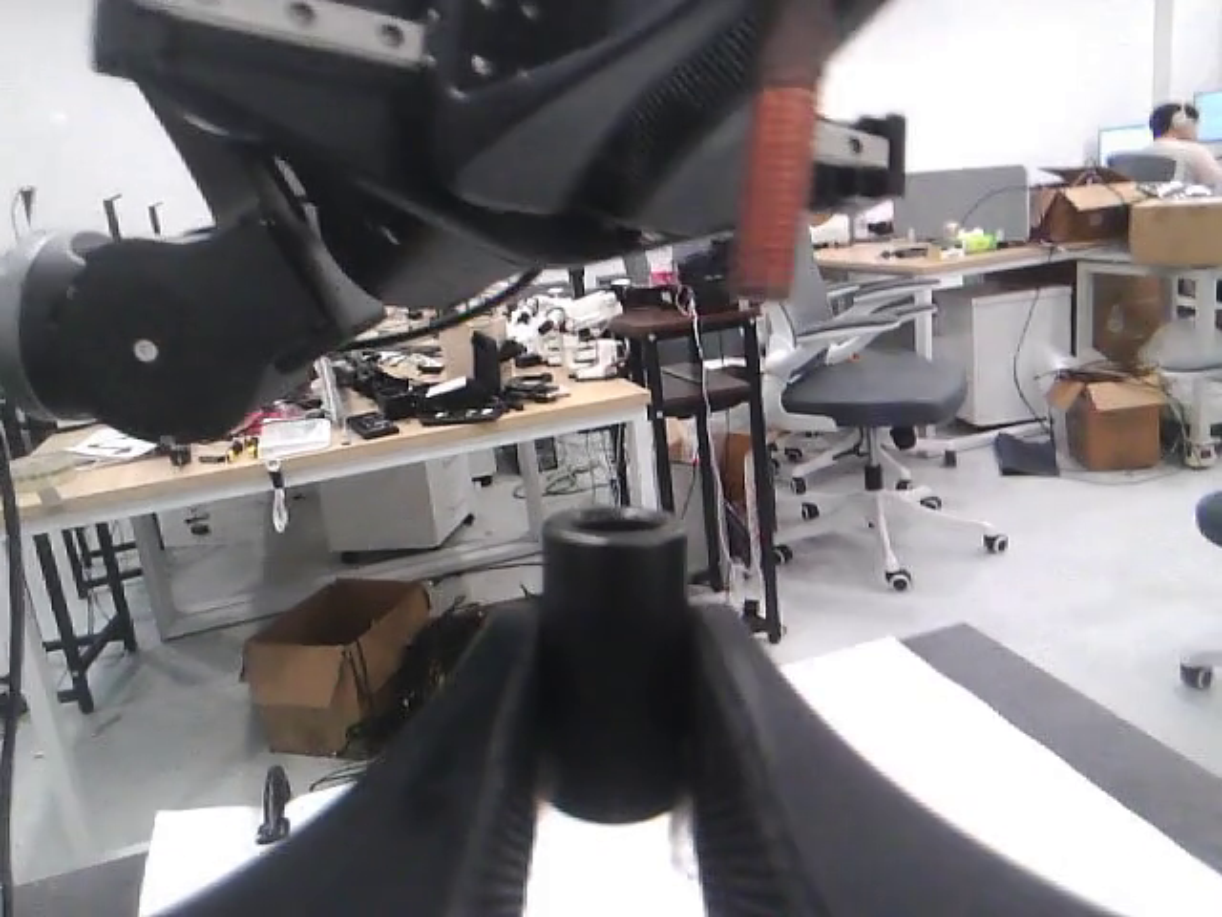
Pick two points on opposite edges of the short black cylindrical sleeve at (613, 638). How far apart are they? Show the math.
Physical size ≈ 3.5 cm
Opposite edges: (608, 822), (618, 507)
Size in the image = √((618 − 608)² + (822 − 507)²) = 315 px
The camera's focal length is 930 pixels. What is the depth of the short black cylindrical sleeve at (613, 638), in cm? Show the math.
Depth = focal length × physical size / size in the image = 930 × 3.5 / 315 = 10.3 cm
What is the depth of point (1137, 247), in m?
3.114
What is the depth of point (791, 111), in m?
0.123
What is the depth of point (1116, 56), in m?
4.771
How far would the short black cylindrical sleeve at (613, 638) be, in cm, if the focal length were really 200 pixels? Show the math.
Depth = focal length × physical size / size in the image = 200 × 3.5 / 315 = 2.2 cm
